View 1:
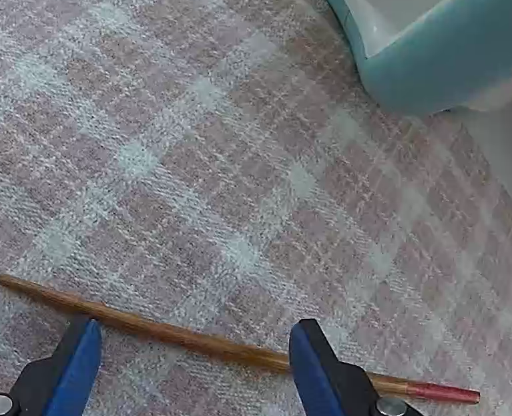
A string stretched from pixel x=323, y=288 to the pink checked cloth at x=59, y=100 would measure 118 mm.
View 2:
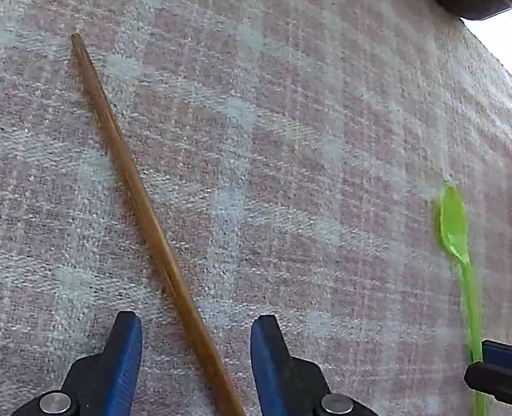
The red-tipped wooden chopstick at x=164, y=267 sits 133 mm from the camera.
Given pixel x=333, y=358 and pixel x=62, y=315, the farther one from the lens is pixel x=333, y=358.
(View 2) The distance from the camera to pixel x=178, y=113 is 147 mm.
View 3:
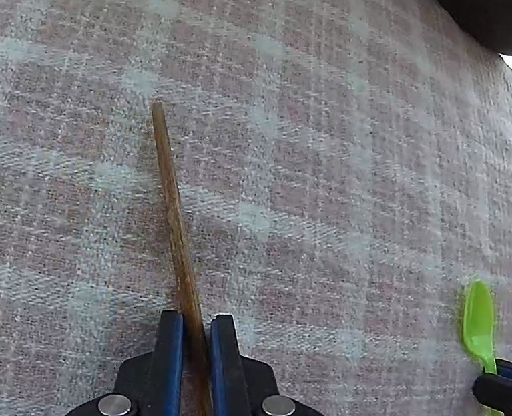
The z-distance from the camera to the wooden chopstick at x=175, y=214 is 132 mm.
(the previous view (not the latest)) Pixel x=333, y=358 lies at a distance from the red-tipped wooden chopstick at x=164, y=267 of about 84 mm.
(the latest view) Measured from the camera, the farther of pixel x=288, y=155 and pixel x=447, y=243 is pixel x=447, y=243.
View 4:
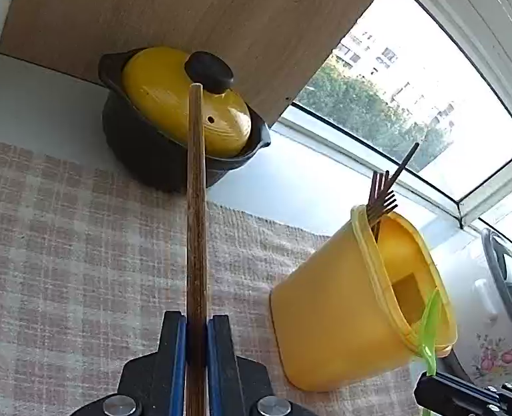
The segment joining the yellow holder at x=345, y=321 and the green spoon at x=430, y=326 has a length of 73 mm.
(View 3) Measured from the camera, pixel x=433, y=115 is 211 mm away.
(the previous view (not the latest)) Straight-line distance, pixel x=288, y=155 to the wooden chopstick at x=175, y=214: 52 mm.
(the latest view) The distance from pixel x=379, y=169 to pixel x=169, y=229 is 580 mm.
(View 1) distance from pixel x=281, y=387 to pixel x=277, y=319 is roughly 25 mm
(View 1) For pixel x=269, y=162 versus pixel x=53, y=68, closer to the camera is pixel x=53, y=68.
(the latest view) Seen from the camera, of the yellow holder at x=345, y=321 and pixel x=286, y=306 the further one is pixel x=286, y=306.
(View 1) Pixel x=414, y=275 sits 175 mm from the camera.
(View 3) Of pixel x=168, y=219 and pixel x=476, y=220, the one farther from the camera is pixel x=476, y=220.
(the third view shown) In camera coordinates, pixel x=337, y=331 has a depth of 151 mm.
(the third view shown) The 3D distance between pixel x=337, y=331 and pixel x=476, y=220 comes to 118 mm.
